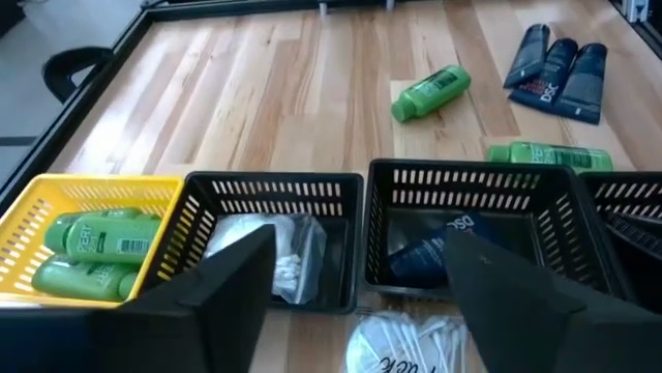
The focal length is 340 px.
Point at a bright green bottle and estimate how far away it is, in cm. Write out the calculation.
Pixel: (421, 98)
Edge pixels: (393, 114), (466, 73)
Span in the image = √((466 - 393)² + (114 - 73)²) = 84 px
True span ≈ 9.8 cm
Distance = focal length × true span / span in the image = 340 × 9.8 / 84 = 39.7 cm
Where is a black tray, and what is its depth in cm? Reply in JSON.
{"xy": [530, 198], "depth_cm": 27.9}
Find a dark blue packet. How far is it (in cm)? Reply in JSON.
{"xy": [417, 265], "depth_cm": 25.3}
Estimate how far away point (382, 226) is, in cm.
29.3
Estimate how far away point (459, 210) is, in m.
0.300
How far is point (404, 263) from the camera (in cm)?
25.5
